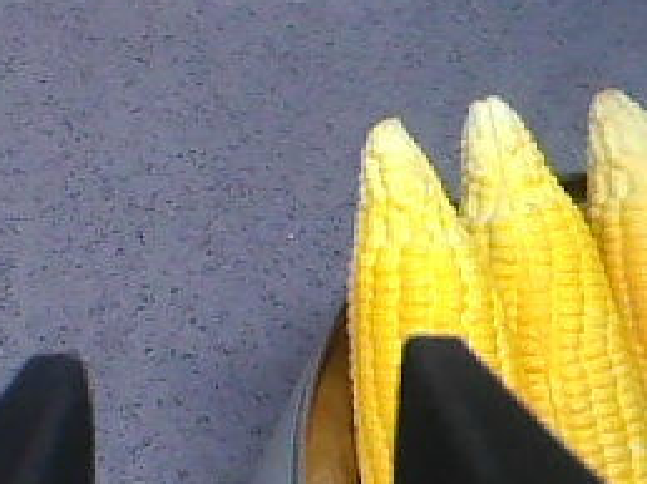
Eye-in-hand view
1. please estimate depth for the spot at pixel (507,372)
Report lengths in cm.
approximately 31.5 centimeters
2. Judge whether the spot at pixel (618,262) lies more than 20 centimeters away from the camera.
yep
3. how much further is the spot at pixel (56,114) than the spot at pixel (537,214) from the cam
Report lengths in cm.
approximately 20.9 centimeters
